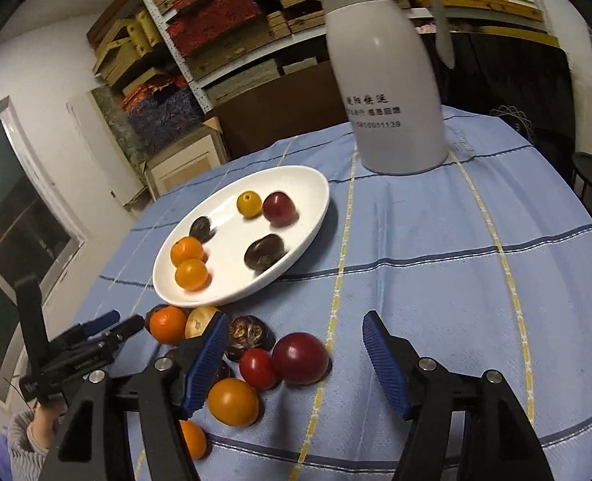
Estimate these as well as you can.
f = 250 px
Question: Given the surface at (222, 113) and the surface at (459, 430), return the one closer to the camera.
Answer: the surface at (459, 430)

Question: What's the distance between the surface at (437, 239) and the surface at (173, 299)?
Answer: 27.6 cm

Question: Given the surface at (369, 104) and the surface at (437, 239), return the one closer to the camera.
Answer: the surface at (437, 239)

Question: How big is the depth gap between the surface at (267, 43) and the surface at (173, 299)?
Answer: 59.6 cm

